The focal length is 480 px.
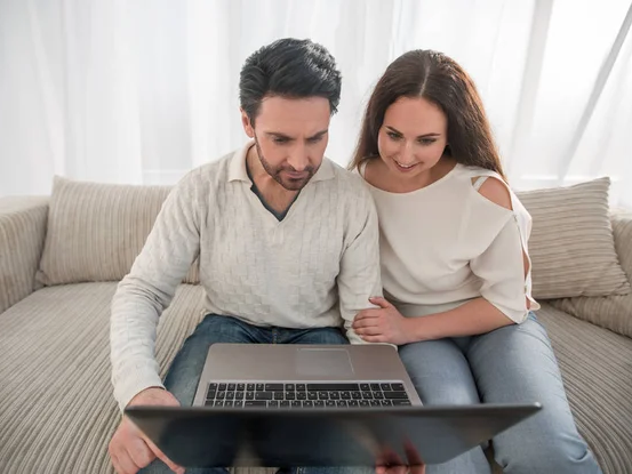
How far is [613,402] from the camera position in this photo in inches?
44.0

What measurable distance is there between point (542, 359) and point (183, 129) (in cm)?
147

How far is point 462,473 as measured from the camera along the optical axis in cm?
87

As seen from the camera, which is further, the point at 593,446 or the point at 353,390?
the point at 593,446

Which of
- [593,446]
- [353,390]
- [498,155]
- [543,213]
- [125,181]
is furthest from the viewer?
[125,181]

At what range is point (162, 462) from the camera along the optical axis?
77 cm

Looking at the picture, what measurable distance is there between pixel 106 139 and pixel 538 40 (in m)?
1.71

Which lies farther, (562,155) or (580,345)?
(562,155)

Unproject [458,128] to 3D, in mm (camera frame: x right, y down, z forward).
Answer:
(326, -248, 1093)

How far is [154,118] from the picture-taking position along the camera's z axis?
1844mm

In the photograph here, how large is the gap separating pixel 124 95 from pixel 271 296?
3.67ft

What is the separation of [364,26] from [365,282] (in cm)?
112

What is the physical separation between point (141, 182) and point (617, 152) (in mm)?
2000

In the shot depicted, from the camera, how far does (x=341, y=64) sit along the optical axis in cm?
181

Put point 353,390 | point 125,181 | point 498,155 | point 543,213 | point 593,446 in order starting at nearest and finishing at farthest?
point 353,390
point 593,446
point 498,155
point 543,213
point 125,181

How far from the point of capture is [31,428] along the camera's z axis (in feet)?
3.22

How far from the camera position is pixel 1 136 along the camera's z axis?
186 cm

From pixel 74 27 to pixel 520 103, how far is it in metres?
1.72

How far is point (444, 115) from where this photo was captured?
106cm

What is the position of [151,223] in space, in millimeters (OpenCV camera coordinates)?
(-548, -46, 1596)

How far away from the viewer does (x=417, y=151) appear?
1077 millimetres

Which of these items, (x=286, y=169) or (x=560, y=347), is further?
(x=560, y=347)

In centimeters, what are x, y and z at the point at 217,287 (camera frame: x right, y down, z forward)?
(-23, 12, 110)
